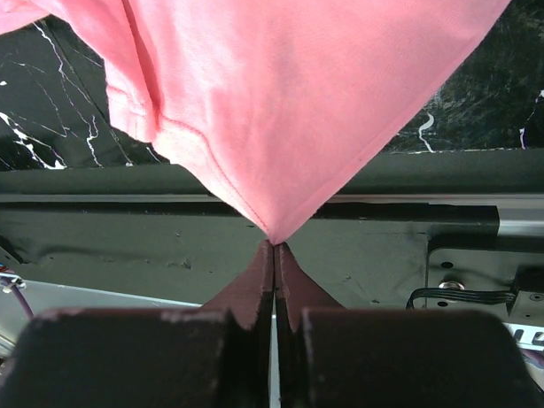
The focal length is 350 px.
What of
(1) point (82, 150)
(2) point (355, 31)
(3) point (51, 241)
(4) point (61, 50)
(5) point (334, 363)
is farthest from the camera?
(3) point (51, 241)

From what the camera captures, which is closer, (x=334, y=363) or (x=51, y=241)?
(x=334, y=363)

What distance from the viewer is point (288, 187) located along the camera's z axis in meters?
0.158

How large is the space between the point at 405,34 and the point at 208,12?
0.078m

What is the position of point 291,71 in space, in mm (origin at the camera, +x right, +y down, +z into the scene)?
(8, -56, 146)

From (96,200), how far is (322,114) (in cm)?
20.9

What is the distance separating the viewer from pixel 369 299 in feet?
0.797

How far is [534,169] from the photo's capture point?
0.510 ft

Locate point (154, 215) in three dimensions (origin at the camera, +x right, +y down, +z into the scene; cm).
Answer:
(-8.6, 0.8, 25.5)

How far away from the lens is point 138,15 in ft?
0.483

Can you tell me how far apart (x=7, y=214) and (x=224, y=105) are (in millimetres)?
286

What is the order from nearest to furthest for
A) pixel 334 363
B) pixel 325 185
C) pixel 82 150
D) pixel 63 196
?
1. pixel 334 363
2. pixel 325 185
3. pixel 82 150
4. pixel 63 196

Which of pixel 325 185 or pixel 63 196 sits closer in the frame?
pixel 325 185

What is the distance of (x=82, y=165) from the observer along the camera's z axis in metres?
0.241

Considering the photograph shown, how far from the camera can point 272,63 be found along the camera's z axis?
0.146 meters

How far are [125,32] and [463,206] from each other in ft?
0.598

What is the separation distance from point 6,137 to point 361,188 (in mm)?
246

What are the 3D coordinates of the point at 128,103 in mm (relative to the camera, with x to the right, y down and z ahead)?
(-67, -47, 163)

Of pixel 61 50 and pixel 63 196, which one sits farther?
pixel 63 196

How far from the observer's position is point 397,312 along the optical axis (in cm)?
3.4

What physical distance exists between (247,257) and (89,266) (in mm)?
192

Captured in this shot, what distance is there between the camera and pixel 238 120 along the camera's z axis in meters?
0.163

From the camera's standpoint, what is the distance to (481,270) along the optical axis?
18.6 centimetres
